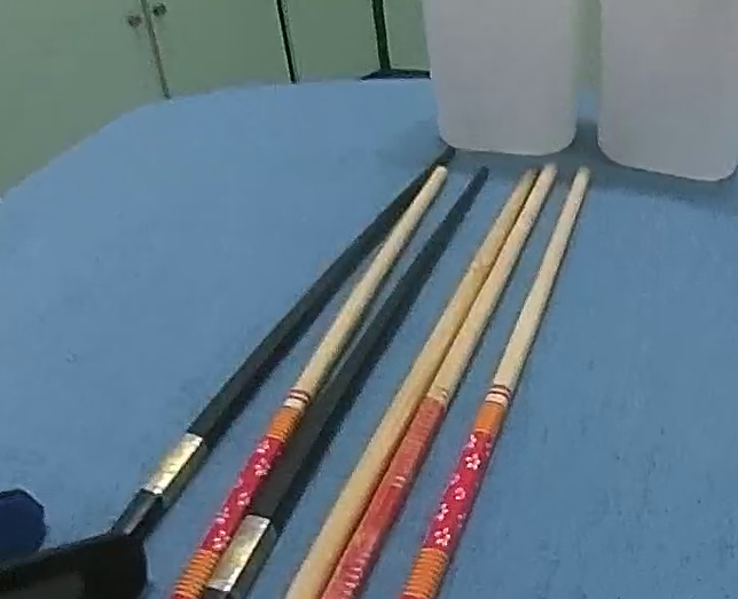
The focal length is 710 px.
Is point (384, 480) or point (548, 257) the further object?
point (548, 257)

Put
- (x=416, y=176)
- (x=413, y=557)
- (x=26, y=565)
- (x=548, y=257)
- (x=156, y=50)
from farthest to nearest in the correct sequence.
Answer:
(x=156, y=50) > (x=416, y=176) > (x=548, y=257) > (x=413, y=557) > (x=26, y=565)

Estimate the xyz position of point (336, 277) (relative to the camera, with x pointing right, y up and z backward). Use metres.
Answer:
(-0.011, 0.008, -0.240)

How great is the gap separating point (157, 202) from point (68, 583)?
24.6cm

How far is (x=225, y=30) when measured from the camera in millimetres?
1731

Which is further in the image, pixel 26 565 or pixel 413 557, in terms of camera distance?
pixel 413 557

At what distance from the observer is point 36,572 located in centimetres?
11.6

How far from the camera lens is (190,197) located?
13.08 inches

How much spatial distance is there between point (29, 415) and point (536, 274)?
0.563 ft

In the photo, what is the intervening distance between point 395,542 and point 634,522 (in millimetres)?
53

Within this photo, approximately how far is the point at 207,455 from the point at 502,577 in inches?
3.32

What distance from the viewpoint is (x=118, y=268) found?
0.925 ft

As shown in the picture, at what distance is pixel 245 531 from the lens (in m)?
0.148

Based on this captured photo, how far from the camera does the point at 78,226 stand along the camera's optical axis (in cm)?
33.2

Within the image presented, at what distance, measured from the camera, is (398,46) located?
2258 mm

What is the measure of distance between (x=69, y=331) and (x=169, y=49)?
1.539m

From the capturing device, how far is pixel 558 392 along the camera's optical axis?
0.180 metres

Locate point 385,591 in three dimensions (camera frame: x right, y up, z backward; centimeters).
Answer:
(0.3, -5.9, -13.5)

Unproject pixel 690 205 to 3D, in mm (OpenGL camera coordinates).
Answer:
(129, 45, -269)

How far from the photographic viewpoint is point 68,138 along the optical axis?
1.456 metres

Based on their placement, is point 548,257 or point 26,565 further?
point 548,257

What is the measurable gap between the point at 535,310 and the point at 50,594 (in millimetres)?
152

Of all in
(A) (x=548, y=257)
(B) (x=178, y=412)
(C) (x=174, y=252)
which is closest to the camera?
(B) (x=178, y=412)
